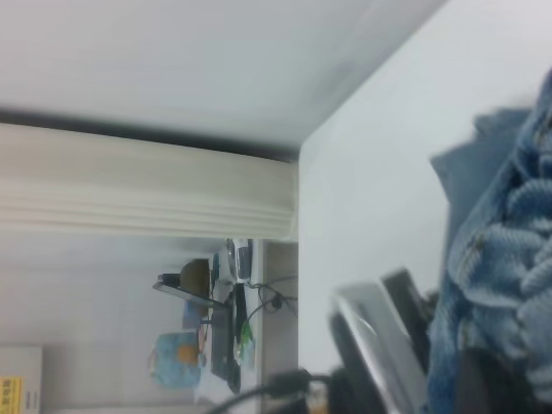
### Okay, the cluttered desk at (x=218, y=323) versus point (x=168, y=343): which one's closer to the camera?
the cluttered desk at (x=218, y=323)

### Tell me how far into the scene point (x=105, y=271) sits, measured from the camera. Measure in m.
3.24 m

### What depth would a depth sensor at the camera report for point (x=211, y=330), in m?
2.58 m

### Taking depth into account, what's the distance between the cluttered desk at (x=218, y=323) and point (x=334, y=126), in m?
1.66 m

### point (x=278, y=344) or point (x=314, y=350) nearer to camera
point (x=314, y=350)

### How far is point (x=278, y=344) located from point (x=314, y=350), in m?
0.93 m

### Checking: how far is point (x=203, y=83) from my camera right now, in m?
0.87 m

